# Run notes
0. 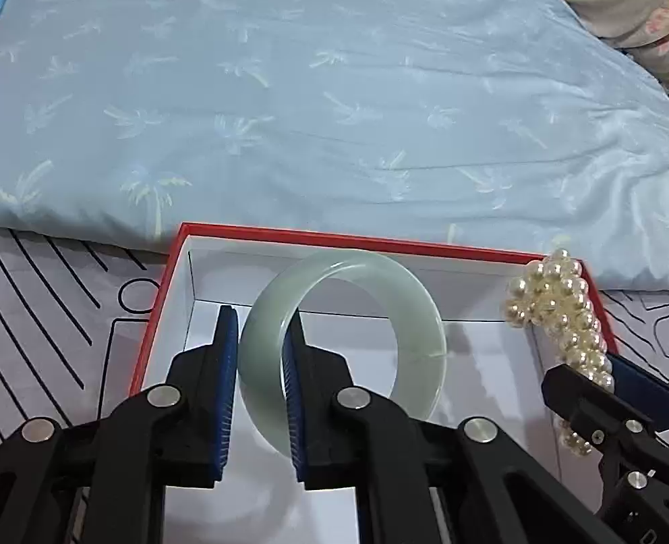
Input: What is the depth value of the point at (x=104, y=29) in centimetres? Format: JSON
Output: {"result_cm": 33.0}
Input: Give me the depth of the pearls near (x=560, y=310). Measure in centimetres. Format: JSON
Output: {"result_cm": 15.5}
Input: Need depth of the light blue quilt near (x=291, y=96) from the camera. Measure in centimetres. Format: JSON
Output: {"result_cm": 30.9}
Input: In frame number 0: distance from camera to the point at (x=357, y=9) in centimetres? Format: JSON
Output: {"result_cm": 47.6}
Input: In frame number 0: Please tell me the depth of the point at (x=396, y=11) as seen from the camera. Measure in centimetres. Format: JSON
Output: {"result_cm": 50.5}
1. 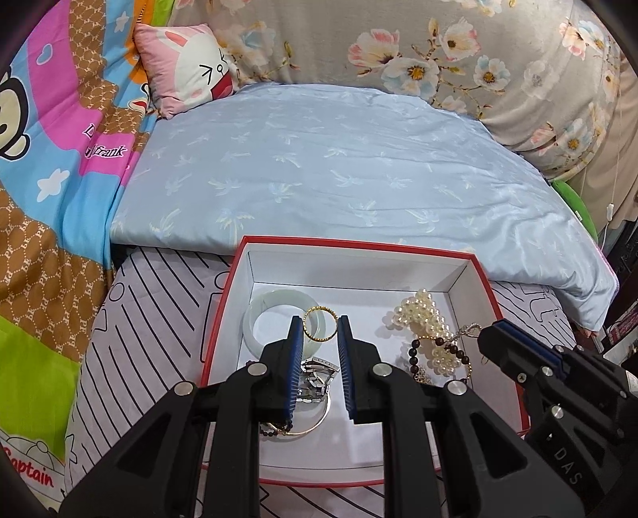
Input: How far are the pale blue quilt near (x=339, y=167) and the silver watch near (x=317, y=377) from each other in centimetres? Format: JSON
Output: {"result_cm": 29.5}
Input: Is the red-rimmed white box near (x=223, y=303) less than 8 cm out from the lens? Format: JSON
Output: {"result": false}
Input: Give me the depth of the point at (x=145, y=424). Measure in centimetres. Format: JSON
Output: {"result_cm": 4.6}
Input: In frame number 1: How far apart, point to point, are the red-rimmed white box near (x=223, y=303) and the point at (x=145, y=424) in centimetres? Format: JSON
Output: {"result_cm": 11.9}
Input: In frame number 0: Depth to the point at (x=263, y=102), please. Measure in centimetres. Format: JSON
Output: {"result_cm": 29.6}
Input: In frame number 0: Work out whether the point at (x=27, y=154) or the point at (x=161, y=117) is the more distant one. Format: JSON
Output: {"result": "point at (x=161, y=117)"}
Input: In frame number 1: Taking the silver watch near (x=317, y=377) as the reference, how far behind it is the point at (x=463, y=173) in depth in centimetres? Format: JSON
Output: {"result_cm": 24.9}
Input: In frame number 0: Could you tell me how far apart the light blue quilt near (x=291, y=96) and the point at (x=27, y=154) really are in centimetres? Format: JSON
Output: {"result_cm": 20.7}
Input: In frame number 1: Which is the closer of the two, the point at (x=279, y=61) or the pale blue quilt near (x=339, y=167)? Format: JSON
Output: {"result": "pale blue quilt near (x=339, y=167)"}
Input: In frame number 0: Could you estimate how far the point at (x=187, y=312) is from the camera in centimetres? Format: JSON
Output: {"result_cm": 21.2}
